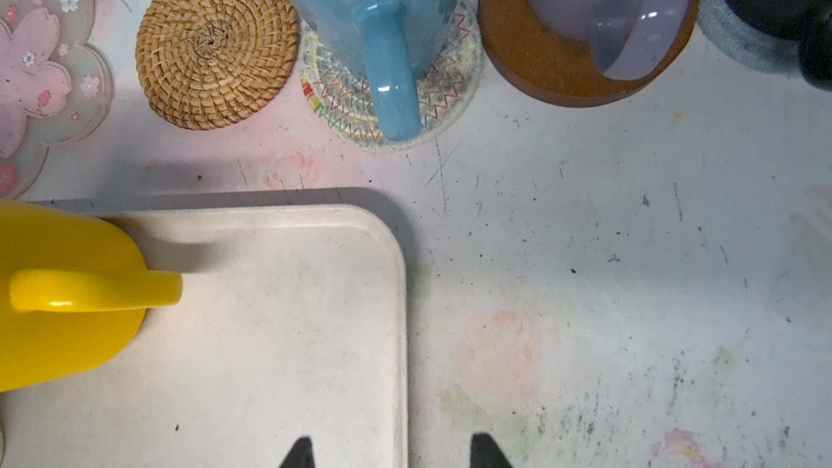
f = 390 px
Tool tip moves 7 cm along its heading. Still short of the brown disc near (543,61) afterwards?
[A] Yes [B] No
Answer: [A] Yes
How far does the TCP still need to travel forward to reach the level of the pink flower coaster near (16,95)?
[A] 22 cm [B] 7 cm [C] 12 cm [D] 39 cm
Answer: [A] 22 cm
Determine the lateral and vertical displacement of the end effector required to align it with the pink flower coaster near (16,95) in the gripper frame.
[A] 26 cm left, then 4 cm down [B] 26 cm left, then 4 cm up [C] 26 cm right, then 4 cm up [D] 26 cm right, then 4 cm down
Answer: [B] 26 cm left, then 4 cm up
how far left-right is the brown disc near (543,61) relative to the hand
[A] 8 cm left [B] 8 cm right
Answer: [B] 8 cm right
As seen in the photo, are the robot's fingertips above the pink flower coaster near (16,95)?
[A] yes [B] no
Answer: [B] no
